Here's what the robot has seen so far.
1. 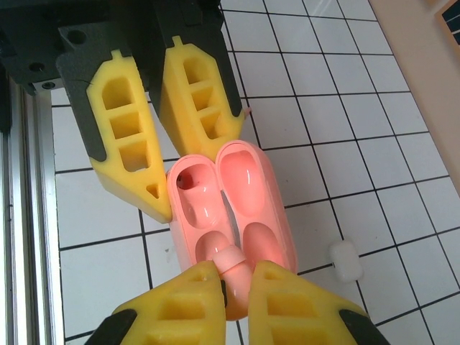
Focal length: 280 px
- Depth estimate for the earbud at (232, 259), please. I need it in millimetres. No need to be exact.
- Looks like 87mm.
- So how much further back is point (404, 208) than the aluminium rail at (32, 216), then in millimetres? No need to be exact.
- Depth difference is 166mm.
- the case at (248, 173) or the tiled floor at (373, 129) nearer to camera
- That's the case.
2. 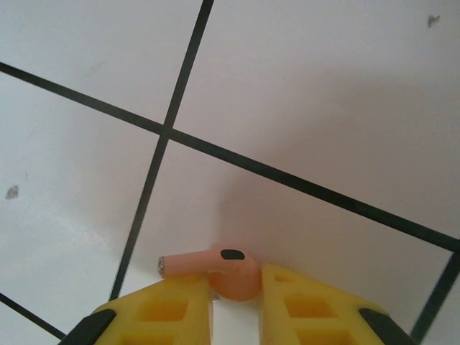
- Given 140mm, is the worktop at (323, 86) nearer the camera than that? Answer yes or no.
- Yes
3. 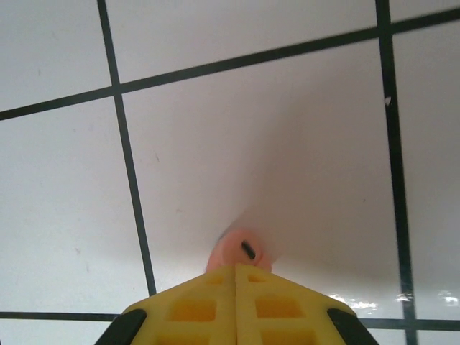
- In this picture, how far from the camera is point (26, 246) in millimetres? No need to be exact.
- Approximately 139mm.
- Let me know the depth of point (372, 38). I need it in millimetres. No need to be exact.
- 90mm or so.
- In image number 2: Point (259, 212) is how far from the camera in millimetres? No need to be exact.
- 95mm, roughly.
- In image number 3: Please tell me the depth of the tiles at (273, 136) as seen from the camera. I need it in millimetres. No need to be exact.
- Approximately 102mm.
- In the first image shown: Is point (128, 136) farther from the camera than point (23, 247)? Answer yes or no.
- No
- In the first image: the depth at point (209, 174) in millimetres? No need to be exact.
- Looks like 116mm.
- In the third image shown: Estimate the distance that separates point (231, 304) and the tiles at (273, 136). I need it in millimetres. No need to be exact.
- approx 59mm
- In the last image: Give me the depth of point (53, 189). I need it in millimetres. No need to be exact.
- 130mm from the camera.
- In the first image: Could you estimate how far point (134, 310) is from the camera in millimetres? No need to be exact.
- I'd estimate 63mm.
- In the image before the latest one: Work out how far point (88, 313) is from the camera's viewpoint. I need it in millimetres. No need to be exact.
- I'd estimate 117mm.
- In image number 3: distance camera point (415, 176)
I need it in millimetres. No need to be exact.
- Somewhere near 92mm.
